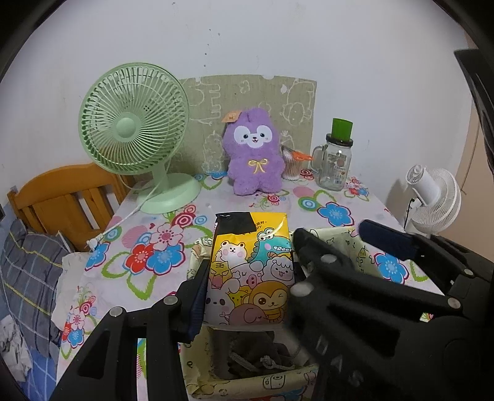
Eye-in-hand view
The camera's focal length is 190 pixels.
Prompt: Across the image, toward the mint green desk fan, which way does the yellow cartoon tissue pack need to go? Left or right?
Response: Left.

Prompt: Given that the mint green desk fan won't move, must the yellow bow go left or right to reach it?
Response: Left.

Prompt: From the camera's view, compared with the green lid, is the yellow bow right or left?
Response: Left.

